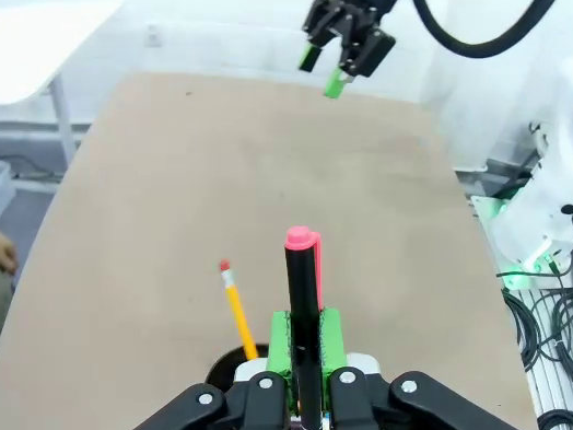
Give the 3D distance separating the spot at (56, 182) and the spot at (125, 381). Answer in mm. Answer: about 1580 millimeters
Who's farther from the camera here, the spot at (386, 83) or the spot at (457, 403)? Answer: the spot at (386, 83)
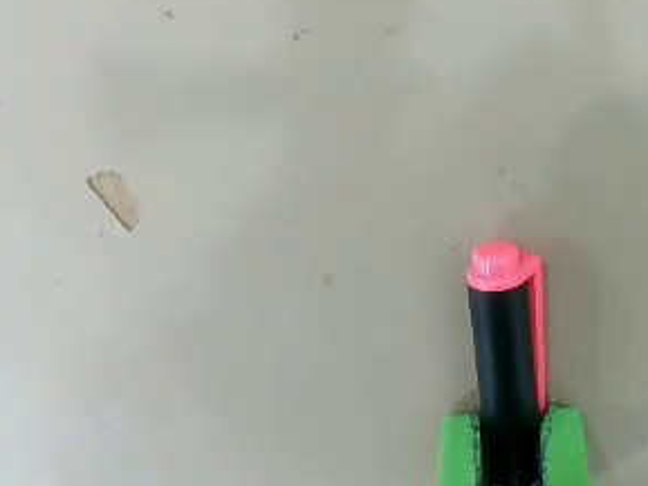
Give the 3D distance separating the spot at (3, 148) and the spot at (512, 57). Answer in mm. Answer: about 100 millimeters
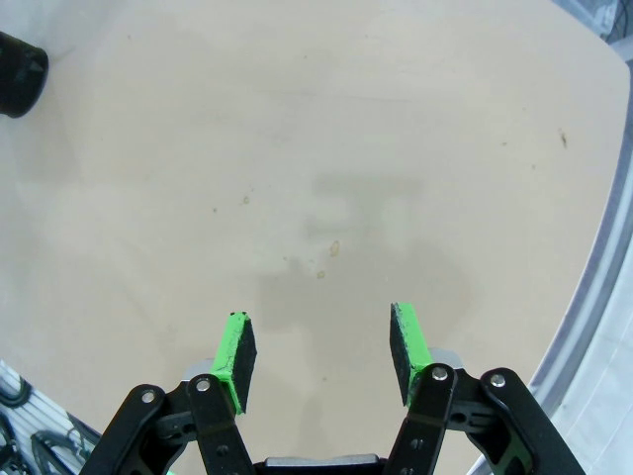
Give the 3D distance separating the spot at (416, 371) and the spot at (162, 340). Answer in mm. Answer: about 247 millimeters
